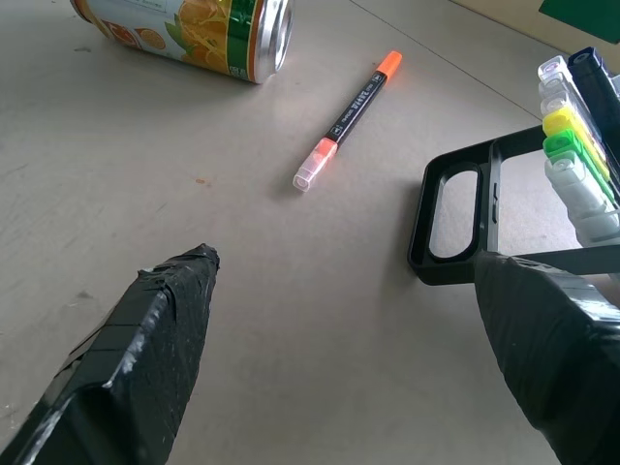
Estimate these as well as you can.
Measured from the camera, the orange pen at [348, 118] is 22.5 cm away.
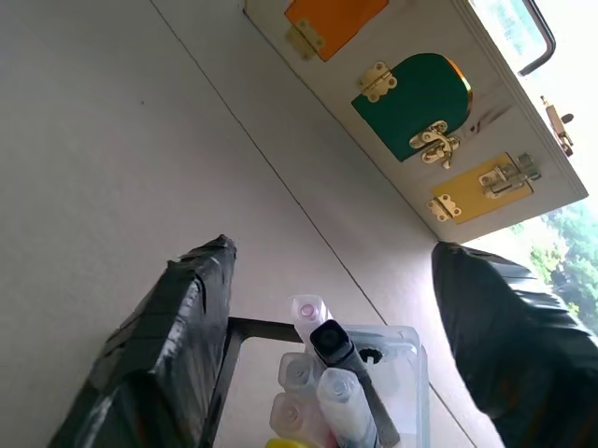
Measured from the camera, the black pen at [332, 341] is 10.5 cm away.
